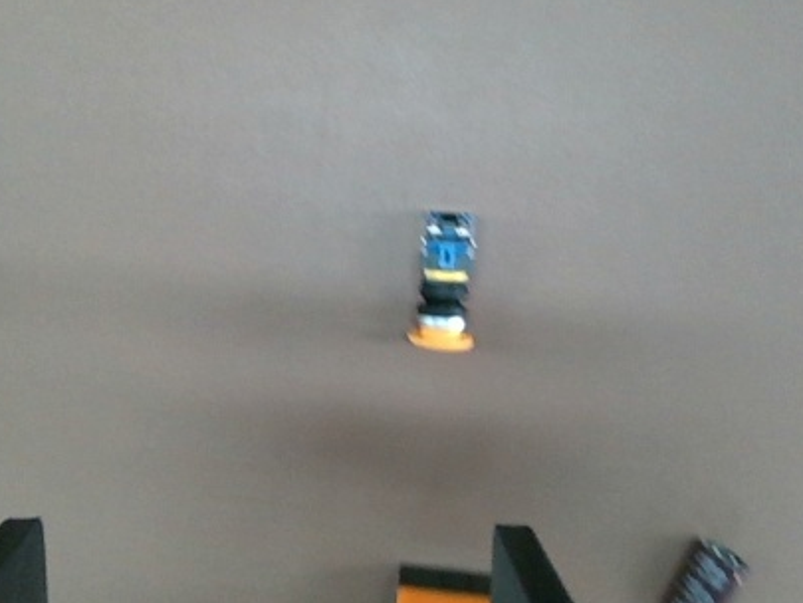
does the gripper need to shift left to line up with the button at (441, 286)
No
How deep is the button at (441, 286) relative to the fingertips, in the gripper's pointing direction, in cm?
28.2 cm
